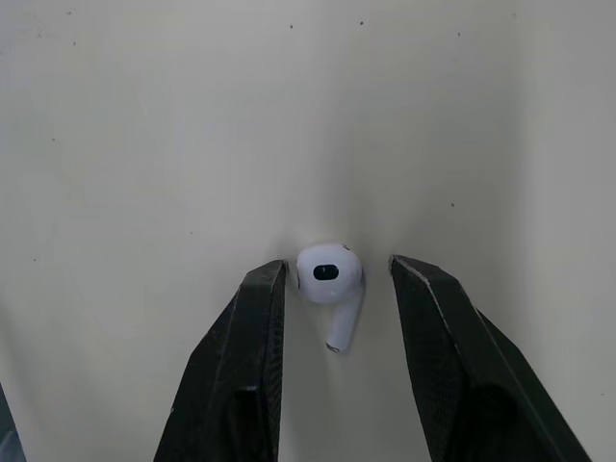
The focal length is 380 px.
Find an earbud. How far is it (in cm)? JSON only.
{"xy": [330, 273], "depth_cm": 9.9}
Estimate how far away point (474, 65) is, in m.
0.094
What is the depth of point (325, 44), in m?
0.093
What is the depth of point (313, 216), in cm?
10.3
